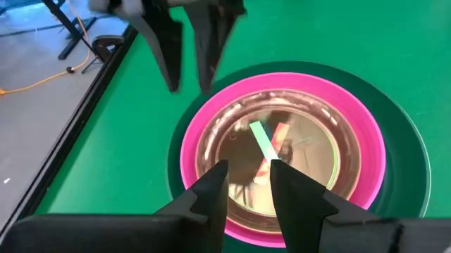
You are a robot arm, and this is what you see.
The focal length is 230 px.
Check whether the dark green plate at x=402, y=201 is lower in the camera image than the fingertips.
Yes.
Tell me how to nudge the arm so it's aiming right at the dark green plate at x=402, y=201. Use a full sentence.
The alignment correction needed for the dark green plate at x=402, y=201 in the gripper's own frame is 13.5 cm to the right and 6.6 cm down.
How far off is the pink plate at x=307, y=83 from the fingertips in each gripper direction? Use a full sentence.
Seen from the gripper's frame, the fingertips reach the pink plate at x=307, y=83 by moving 8.2 cm to the right, 1.5 cm up and 16.9 cm forward.
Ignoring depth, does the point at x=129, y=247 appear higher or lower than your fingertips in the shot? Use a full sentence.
The point at x=129, y=247 is lower in the shot.
